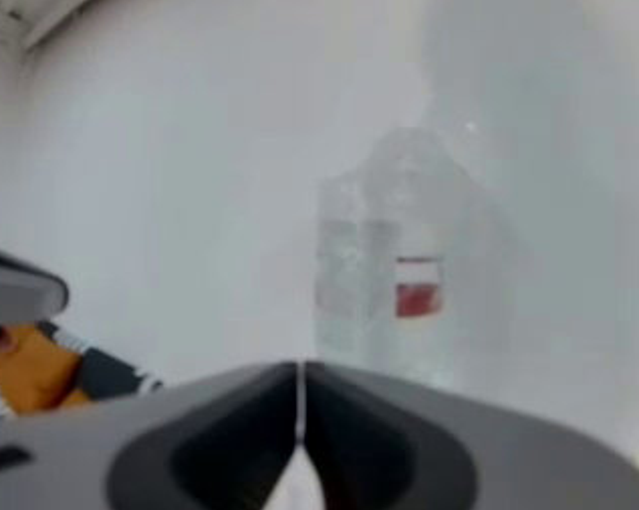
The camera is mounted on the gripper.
What distance separates the bottle near x=384, y=265 from the camera?
Roughly 0.498 m.
How far is it from the spot at pixel x=371, y=51 over to the bottle near x=384, y=265?
Roughly 0.653 m.
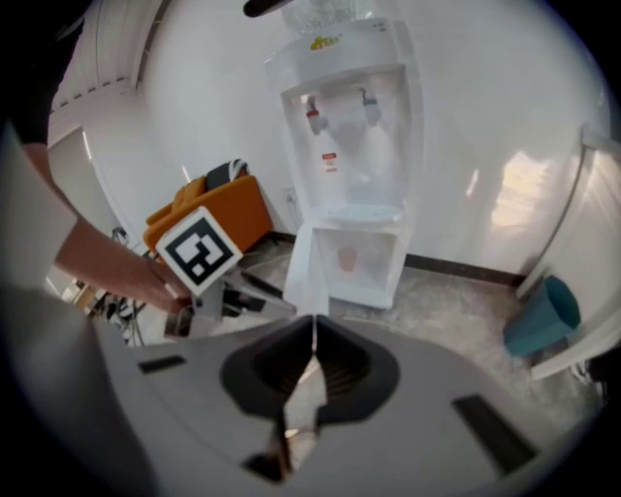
What distance separates the spot at pixel x=212, y=266 from the camera?
Roughly 0.129 m.
How far is it from the spot at pixel x=377, y=200 over to the spot at pixel x=234, y=126?
Roughly 0.906 m.
